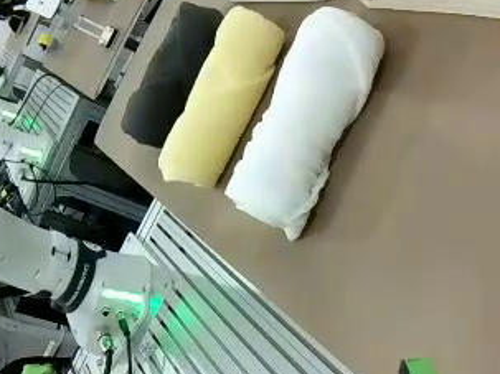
### Edge to edge, how wide is the yellow towel located at (235, 73), in centimetres?
roughly 7.3 centimeters

### how far away is the roll located at (327, 71) from the camera in this shot
Measure in centimetres.
Looks like 52.3 centimeters.

### Let's figure out how wide the roll located at (327, 71) is. Measure in centimetres.
7.0 centimeters, roughly.

### Can you estimate how long the yellow towel located at (235, 73) is, in centimetres?
Roughly 20.9 centimeters at its longest.

